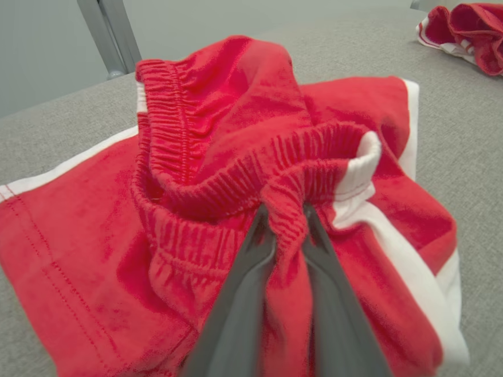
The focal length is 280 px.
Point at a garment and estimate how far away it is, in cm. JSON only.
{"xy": [119, 234], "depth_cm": 13.4}
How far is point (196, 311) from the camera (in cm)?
9.5
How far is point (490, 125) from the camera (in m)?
0.22
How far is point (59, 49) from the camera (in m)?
0.49
